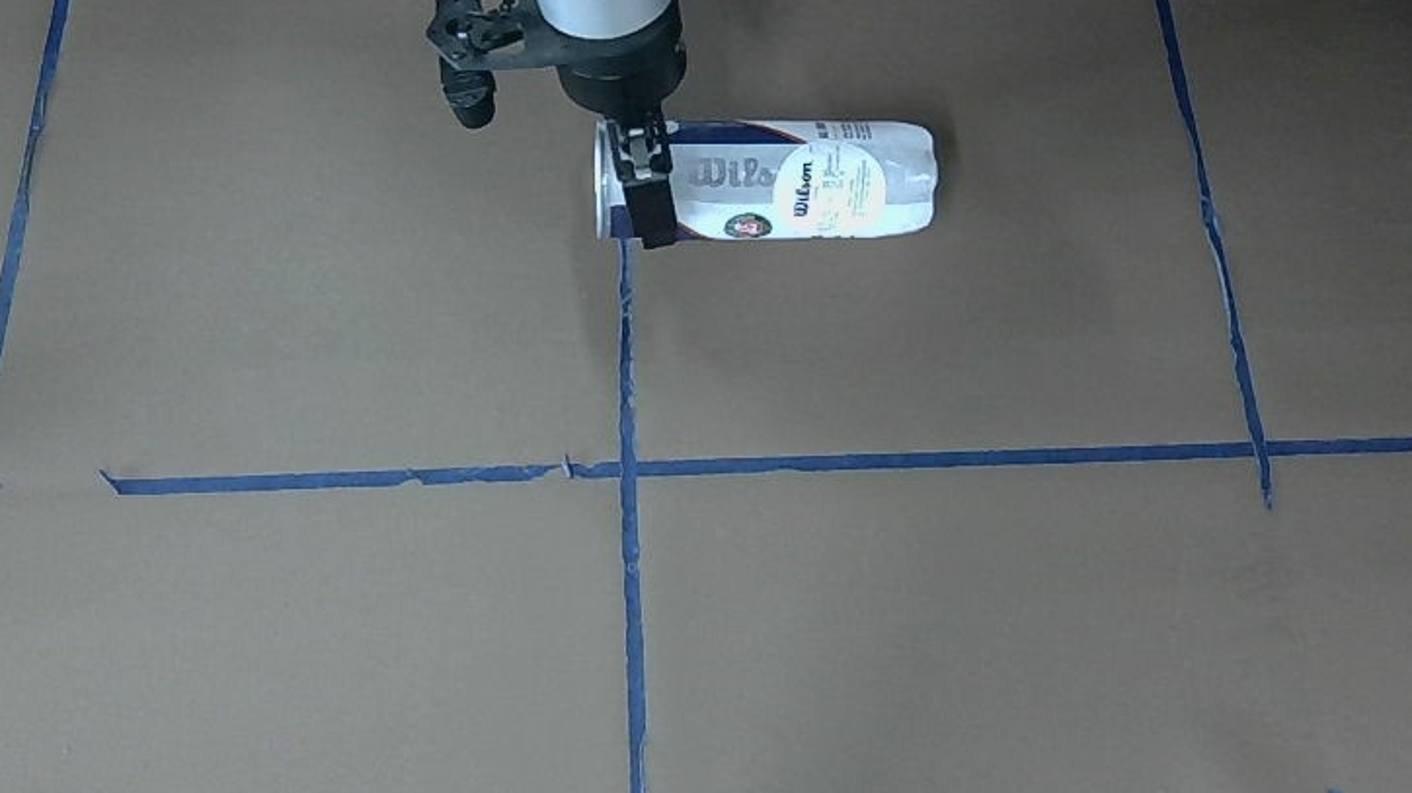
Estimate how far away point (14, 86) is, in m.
0.924
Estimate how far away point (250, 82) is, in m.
0.932
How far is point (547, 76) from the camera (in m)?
0.950
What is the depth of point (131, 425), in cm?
83.2
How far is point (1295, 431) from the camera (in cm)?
86.6
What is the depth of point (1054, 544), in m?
0.827
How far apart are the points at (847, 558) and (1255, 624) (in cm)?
24.9
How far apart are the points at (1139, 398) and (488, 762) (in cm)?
46.2
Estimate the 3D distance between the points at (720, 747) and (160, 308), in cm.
44.9
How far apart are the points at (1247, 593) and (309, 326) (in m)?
0.607
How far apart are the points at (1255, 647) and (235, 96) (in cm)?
75.2
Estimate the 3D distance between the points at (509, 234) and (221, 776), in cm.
36.9
